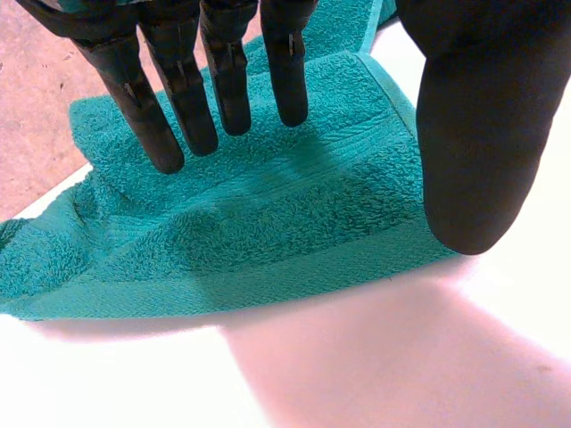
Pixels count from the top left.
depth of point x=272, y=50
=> Roughly 14.5 centimeters.
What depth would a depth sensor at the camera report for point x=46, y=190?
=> Roughly 51.0 centimeters.
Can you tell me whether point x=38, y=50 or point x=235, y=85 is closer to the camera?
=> Point x=235, y=85.
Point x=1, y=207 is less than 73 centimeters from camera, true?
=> Yes.
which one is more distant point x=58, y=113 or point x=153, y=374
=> Point x=58, y=113.
